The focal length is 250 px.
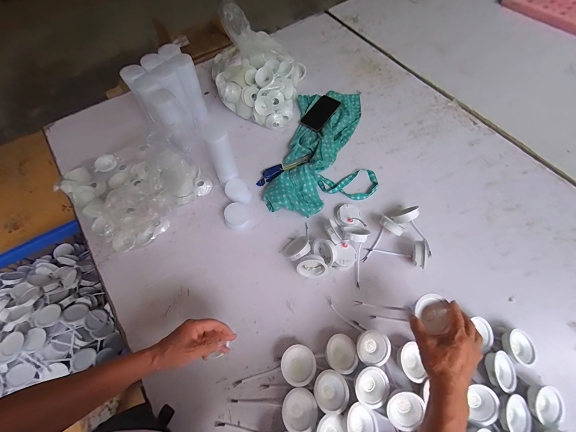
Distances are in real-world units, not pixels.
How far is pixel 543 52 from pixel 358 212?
3.886 ft

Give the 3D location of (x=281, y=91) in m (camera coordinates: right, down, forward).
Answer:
(-0.019, -0.393, 0.791)

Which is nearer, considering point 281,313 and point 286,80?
point 281,313

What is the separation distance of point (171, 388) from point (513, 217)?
956mm

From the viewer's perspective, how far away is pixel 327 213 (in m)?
0.70

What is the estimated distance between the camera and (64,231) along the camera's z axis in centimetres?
105.4

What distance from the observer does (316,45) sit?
105.1cm

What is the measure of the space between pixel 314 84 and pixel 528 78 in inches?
34.11

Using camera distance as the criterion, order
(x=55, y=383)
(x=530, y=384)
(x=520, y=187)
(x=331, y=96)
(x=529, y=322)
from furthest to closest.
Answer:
(x=331, y=96)
(x=520, y=187)
(x=529, y=322)
(x=530, y=384)
(x=55, y=383)

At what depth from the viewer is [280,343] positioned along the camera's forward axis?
1.837ft

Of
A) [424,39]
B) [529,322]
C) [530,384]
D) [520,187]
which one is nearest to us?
[530,384]

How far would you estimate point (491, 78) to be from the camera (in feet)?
3.28

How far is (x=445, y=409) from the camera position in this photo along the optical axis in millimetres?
332

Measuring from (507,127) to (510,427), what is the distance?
92.1cm

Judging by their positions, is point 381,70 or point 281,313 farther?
point 381,70

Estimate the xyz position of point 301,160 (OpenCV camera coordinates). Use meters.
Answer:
(0.041, -0.172, 0.784)

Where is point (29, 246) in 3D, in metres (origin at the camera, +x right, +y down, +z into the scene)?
(-1.082, 0.129, 1.048)

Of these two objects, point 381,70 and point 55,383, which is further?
point 381,70

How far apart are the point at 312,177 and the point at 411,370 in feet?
1.64

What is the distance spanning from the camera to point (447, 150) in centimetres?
80.4

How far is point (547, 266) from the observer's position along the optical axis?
636 mm

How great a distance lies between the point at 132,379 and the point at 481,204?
903mm

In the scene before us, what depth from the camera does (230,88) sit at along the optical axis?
0.80 meters
